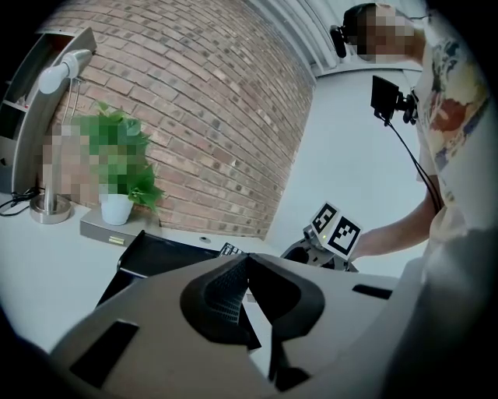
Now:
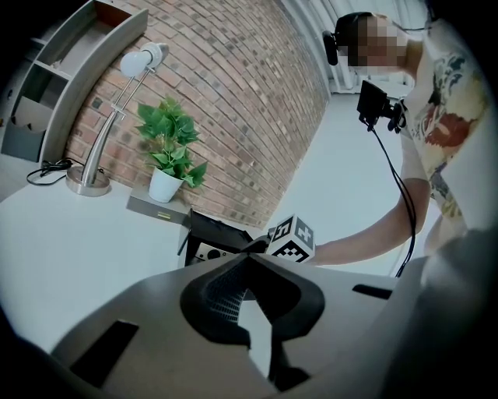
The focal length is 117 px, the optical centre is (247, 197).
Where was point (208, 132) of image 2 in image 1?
[170, 134]
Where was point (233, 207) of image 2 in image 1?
[219, 219]
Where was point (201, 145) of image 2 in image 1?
[163, 150]
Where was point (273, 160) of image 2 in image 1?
[261, 155]
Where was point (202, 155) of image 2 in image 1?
[166, 162]
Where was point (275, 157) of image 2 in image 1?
[262, 153]
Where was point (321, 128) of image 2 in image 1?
[312, 115]
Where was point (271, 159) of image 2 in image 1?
[258, 155]
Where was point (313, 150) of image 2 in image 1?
[308, 139]
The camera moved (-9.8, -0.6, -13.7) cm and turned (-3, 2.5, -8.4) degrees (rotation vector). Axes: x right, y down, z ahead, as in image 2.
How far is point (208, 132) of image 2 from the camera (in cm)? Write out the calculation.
In image 1: (170, 134)
Lens distortion: too large to triangulate
Estimated depth ≈ 49.1 cm
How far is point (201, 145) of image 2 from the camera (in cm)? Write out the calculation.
In image 1: (163, 150)
Lens distortion: too large to triangulate
Estimated depth ≈ 49.7 cm
